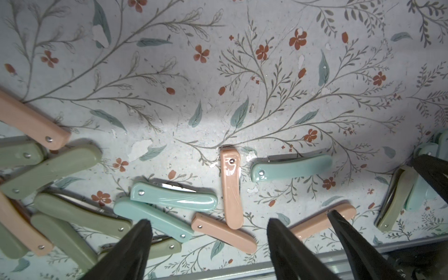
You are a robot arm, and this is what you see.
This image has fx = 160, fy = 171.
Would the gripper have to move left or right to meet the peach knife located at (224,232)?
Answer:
right
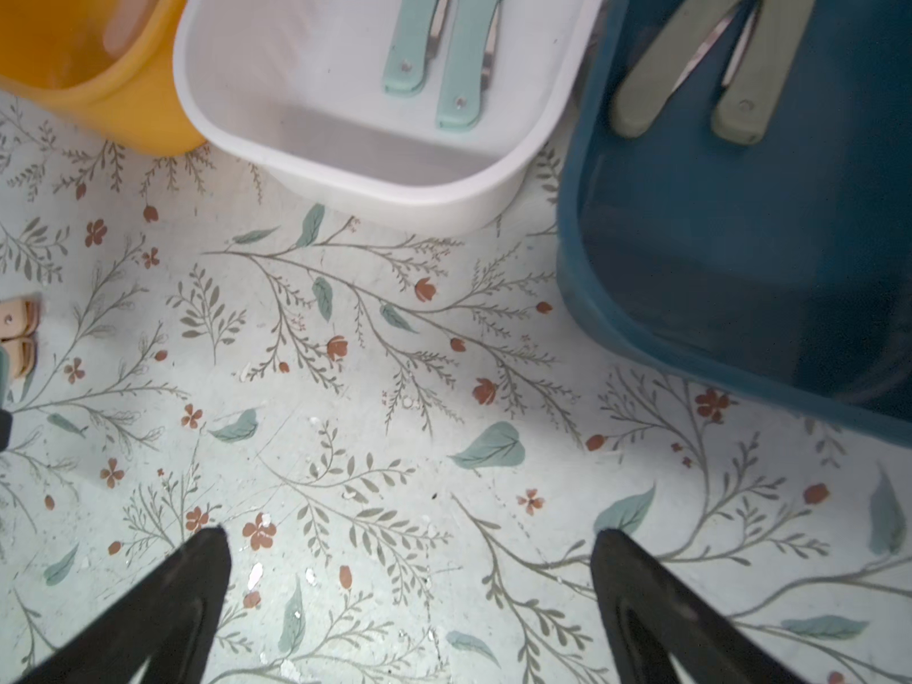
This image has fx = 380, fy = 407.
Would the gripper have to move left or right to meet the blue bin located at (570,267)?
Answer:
right
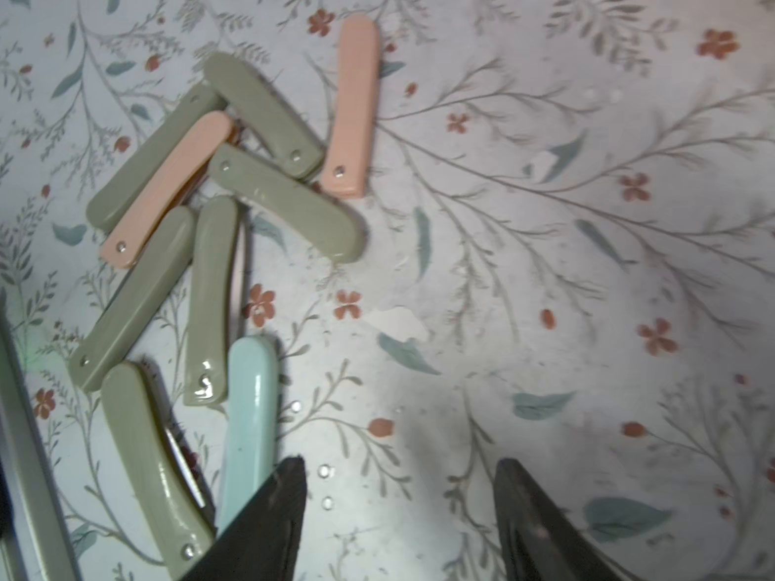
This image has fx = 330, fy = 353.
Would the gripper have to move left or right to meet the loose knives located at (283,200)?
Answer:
left
